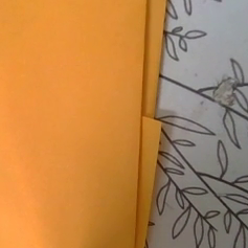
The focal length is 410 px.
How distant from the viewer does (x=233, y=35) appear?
6.7 centimetres

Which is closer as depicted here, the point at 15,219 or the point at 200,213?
the point at 200,213

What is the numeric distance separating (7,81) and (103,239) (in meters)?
0.040

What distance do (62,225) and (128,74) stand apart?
0.122 ft

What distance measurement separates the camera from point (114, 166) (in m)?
0.081

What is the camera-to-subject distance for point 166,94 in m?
0.074

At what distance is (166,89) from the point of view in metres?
0.073

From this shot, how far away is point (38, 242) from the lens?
9.5 centimetres

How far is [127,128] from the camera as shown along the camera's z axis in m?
0.078

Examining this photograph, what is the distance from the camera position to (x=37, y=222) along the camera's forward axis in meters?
0.093

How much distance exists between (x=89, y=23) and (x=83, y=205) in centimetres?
3.7

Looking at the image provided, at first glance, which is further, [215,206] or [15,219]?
[15,219]

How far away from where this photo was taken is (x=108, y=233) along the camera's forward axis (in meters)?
0.085

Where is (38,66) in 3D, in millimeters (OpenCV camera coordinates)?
(-18, -12, 84)

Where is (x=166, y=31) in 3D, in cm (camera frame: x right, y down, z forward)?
(0.7, -1.5, 7.2)

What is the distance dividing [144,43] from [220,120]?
18 mm
